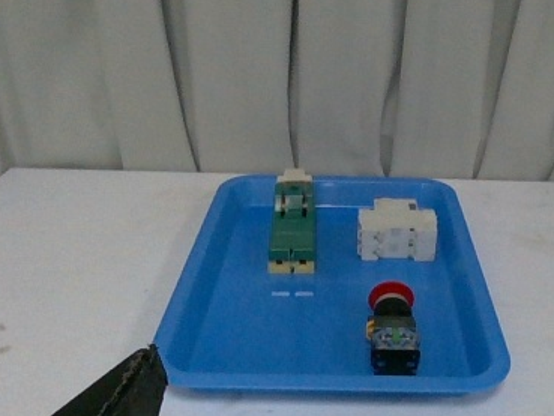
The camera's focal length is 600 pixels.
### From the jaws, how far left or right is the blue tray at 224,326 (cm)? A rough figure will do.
left 11 centimeters

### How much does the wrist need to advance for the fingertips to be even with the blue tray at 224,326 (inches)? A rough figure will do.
13 inches

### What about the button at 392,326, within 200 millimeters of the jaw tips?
no

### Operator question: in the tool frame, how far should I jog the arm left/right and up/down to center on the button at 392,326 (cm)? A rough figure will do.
right 3 centimeters and down 23 centimeters

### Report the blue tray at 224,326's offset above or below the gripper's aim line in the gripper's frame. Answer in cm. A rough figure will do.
down 26 centimeters

